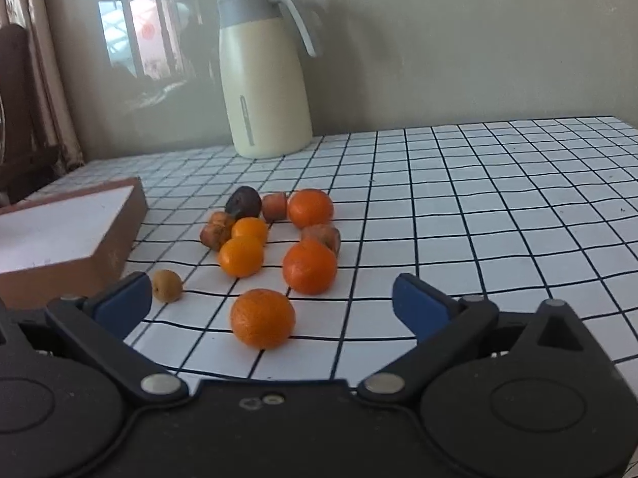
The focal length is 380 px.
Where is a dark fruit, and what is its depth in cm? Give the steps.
Position in the image: (245, 202)
Opposite edges: (232, 193), (258, 215)
Span in pixels = √((258 − 232)² + (215 − 193)²) = 34 px
Actual span ≈ 3.7 cm
Depth = focal length × actual span / span in pixels = 380 × 3.7 / 34 = 41.4 cm
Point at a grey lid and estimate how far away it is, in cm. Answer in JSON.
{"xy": [250, 5], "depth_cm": 52.7}
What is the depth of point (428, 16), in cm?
56.8
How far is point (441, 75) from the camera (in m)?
0.599
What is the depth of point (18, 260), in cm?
39.3
